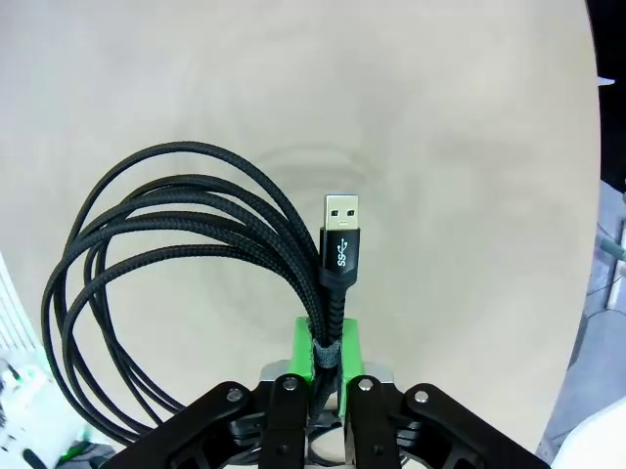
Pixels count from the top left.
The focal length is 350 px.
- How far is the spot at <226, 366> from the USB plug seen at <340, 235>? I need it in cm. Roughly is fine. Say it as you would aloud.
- twenty-four centimetres
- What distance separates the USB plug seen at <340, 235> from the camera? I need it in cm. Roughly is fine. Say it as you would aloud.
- twelve centimetres
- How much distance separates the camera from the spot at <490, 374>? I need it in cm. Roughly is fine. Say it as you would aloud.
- thirty-two centimetres
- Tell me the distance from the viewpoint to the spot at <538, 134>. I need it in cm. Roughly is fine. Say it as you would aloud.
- twenty-four centimetres
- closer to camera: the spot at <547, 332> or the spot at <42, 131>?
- the spot at <42, 131>
